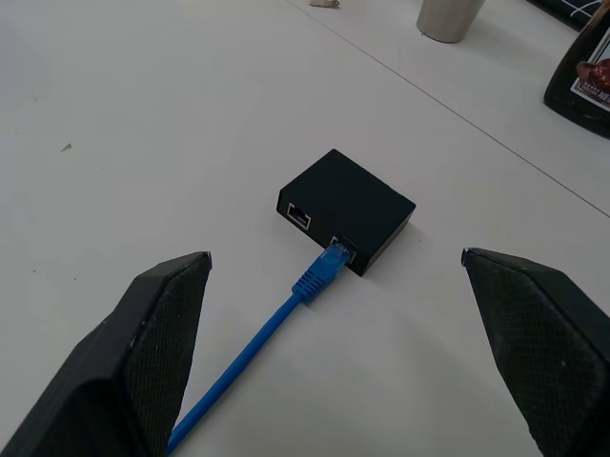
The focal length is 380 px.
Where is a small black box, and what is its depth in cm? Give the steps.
Pixel: (335, 200)
Endpoints: (301, 173), (390, 242)
Size in pixels = √((390 − 301)² + (242 − 173)²) = 113 px
Real size ≈ 5.6 cm
Distance from the camera = focal length × real size ÷ size in pixels = 380 × 5.6 ÷ 113 = 18.8 cm
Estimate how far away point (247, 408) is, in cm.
13.6
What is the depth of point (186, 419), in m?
0.126
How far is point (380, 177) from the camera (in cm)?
22.3
